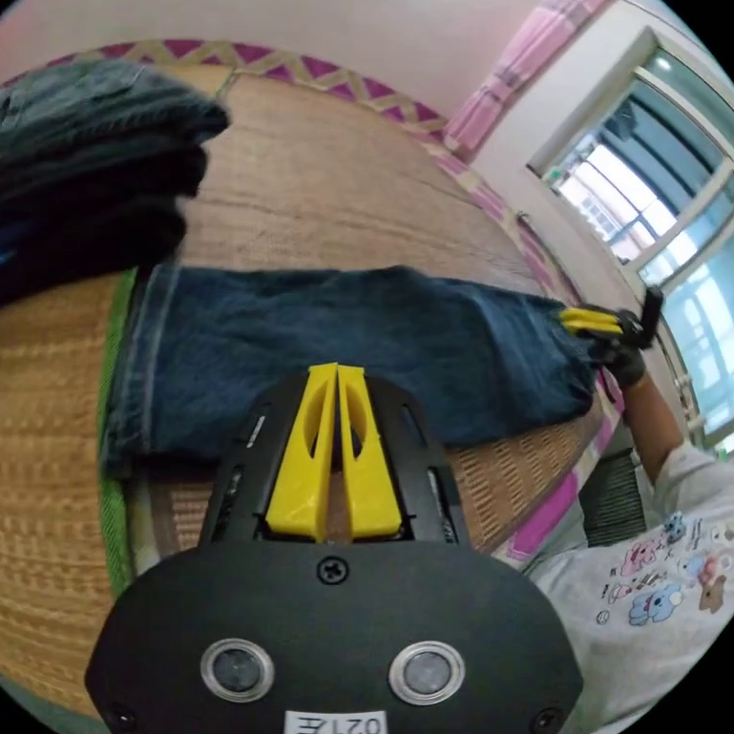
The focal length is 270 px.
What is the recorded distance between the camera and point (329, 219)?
485 mm

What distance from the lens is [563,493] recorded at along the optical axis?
0.479 metres

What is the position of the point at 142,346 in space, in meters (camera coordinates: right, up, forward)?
(-0.204, 0.018, 0.193)

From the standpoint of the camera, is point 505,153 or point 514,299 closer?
point 514,299

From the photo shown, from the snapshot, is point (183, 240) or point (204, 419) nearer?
point (204, 419)

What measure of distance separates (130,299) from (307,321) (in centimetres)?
21.9

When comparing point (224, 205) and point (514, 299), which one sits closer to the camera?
point (224, 205)

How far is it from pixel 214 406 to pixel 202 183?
43.2cm

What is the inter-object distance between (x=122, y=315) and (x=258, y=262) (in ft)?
0.651

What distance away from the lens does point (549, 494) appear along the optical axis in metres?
0.447

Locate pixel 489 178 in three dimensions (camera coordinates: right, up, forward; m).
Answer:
(1.071, 1.573, 1.838)

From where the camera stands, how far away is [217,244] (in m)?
0.328

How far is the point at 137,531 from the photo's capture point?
0.504 feet

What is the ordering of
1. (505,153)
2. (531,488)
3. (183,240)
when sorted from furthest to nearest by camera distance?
(505,153) > (531,488) > (183,240)

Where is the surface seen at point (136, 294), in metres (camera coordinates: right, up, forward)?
(-0.263, 0.084, 0.232)

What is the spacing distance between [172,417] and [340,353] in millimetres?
199

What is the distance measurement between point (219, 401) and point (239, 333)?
83 millimetres

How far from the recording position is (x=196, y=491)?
20.0 cm

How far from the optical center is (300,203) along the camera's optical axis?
0.465m

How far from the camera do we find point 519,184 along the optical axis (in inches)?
64.73

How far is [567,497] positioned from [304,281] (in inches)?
27.65

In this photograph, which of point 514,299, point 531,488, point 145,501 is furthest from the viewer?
point 514,299

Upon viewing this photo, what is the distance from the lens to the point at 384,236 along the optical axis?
54.8cm
